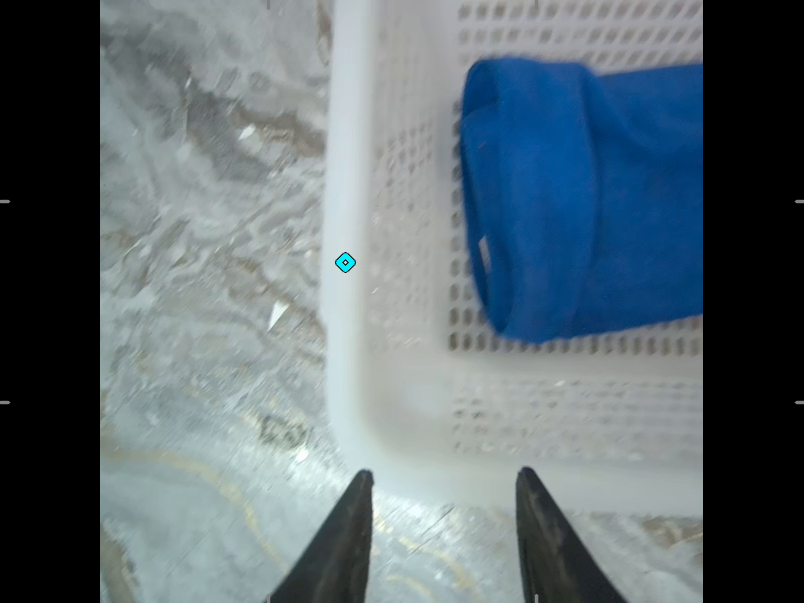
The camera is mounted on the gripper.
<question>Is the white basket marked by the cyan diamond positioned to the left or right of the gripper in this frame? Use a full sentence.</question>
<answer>To reach the white basket marked by the cyan diamond, the hand has to go left.</answer>
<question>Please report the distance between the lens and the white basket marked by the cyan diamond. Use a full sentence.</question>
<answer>The white basket marked by the cyan diamond sits 14.2 centimeters from the camera.</answer>
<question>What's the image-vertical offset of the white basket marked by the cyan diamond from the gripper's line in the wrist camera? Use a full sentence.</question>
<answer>To line the gripper up with the white basket marked by the cyan diamond in its own frame, it must move 3.5 centimeters up.</answer>
